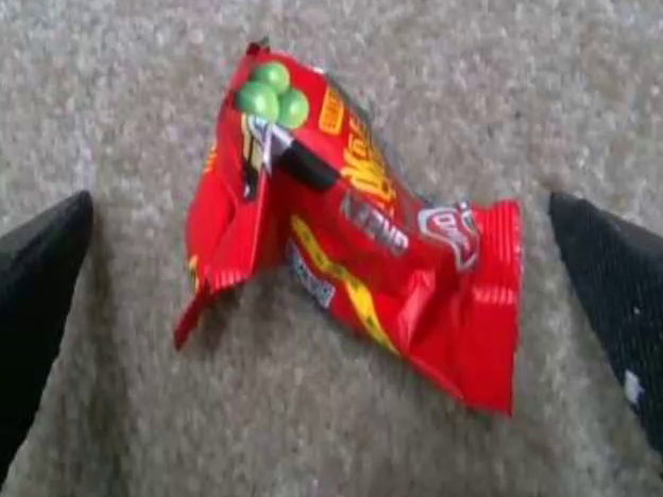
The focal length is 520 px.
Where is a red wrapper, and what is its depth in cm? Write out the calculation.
Position in the image: (298, 187)
Edges: (198, 191), (520, 256)
Size in the image = √((520 - 198)² + (256 - 191)²) = 328 px
Real size ≈ 7.0 cm
Distance from the camera = focal length × real size / size in the image = 520 × 7.0 / 328 = 11.1 cm
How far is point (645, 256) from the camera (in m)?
0.089
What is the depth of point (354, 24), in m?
0.142
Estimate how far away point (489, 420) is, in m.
0.115
